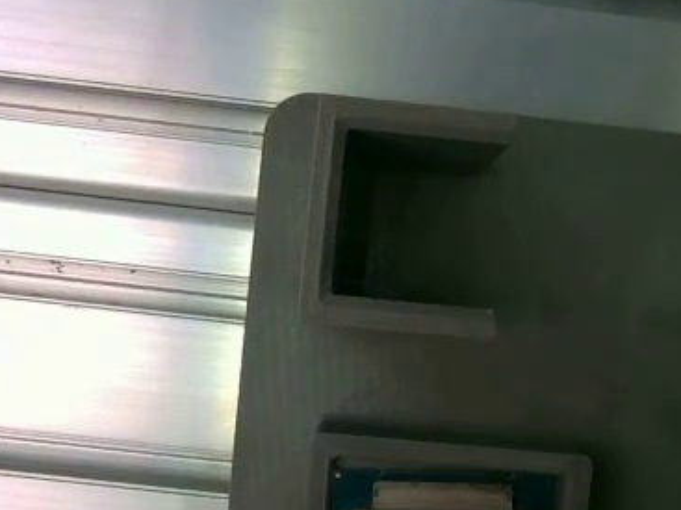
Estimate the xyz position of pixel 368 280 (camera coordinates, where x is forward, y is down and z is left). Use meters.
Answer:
(0.161, 0.006, -0.006)

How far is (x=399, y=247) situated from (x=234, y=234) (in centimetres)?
3.8

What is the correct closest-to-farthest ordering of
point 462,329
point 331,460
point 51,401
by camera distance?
point 462,329
point 331,460
point 51,401

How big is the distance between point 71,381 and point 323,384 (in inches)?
2.28

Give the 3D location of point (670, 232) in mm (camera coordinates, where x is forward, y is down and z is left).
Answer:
(158, -5, -73)

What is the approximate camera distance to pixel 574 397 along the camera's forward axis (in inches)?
6.22

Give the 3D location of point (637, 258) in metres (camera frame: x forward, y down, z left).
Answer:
(0.158, 0.001, -0.066)

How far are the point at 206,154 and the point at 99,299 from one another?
0.04 meters

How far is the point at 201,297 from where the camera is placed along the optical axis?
16.9 centimetres

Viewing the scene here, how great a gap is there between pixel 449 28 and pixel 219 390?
0.10 metres

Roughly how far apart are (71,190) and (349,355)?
74 mm

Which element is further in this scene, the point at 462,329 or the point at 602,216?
the point at 602,216

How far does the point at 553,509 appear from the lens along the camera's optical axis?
144 mm

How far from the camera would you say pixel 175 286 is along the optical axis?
0.17m

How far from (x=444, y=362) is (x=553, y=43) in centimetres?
7.7

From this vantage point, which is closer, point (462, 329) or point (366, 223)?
point (462, 329)

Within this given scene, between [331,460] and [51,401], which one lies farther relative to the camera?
[51,401]

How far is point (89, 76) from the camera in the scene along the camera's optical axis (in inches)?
6.72

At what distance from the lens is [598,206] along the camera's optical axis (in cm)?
15.9

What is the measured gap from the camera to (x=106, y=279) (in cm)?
17.1

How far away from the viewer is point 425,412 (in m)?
0.16

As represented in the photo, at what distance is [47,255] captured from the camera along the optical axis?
17.1cm

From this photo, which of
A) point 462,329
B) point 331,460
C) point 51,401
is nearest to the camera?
point 462,329
